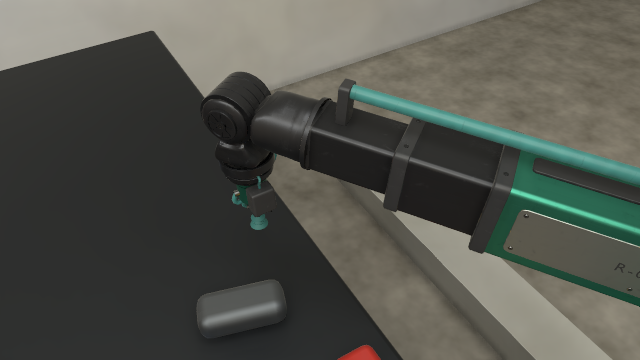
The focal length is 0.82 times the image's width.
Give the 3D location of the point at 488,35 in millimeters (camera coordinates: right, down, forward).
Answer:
(1037, -889, 3249)

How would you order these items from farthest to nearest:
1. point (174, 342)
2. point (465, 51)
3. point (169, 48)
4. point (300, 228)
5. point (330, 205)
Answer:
point (465, 51), point (169, 48), point (330, 205), point (300, 228), point (174, 342)

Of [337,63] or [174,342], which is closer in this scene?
[174,342]

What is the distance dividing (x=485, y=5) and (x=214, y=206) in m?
2.92

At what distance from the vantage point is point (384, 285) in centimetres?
187.0

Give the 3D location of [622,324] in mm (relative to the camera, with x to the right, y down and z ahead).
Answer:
(975, 466, 1703)

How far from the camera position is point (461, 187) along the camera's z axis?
1.664ft

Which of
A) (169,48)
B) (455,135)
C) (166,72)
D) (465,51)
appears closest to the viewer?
(455,135)

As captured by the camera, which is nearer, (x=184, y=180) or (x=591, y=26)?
(x=184, y=180)

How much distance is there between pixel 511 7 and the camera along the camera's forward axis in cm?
347.8

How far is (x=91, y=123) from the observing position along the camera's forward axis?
3.979ft

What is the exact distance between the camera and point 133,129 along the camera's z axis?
3.889 ft

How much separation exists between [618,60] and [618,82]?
0.25 meters

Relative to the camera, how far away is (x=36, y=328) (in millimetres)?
799

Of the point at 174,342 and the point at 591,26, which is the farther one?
the point at 591,26

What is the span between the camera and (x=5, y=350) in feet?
2.54

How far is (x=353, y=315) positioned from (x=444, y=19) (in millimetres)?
2820

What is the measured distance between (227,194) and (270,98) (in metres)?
0.45

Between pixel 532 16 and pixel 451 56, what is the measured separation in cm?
77.2

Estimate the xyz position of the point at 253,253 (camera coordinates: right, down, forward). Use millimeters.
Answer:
(-112, 124, 889)

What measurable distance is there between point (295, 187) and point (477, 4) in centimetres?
187.7

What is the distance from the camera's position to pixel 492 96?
2.74 m

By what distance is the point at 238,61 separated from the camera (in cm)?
270.0
